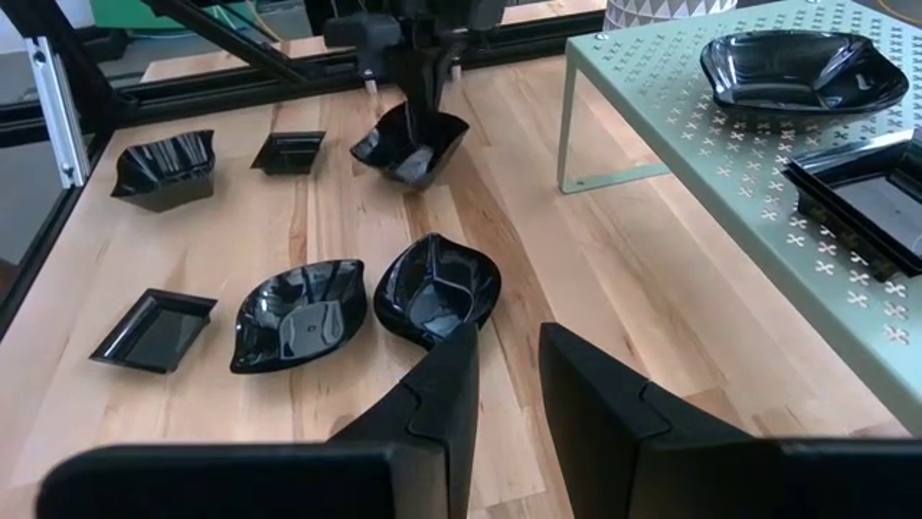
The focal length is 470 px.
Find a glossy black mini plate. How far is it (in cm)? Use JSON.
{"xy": [149, 340], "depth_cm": 33.1}
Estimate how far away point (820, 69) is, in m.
0.242
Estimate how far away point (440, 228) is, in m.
0.404
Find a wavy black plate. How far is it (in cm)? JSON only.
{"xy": [437, 293], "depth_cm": 33.6}
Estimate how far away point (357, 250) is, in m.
0.393
